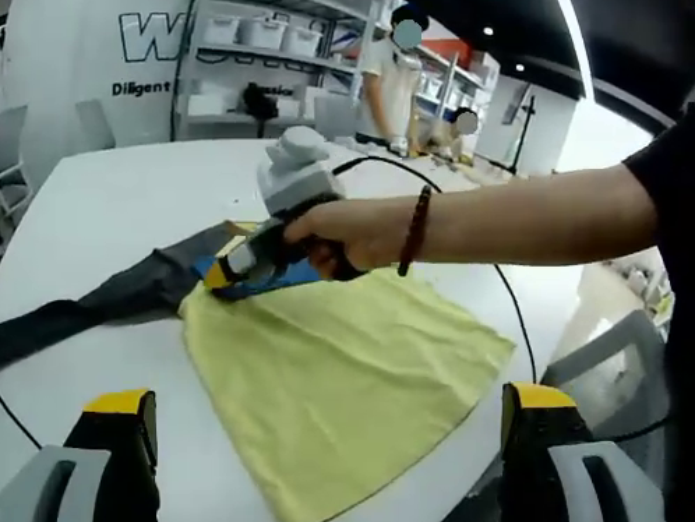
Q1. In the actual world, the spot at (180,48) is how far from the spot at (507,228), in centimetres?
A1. 274.9cm.

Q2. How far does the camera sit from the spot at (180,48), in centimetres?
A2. 169.7cm.

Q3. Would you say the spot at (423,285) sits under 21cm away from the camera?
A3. No.

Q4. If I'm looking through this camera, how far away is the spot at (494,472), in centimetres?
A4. 20.0cm.

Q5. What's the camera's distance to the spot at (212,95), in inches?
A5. 67.3in.

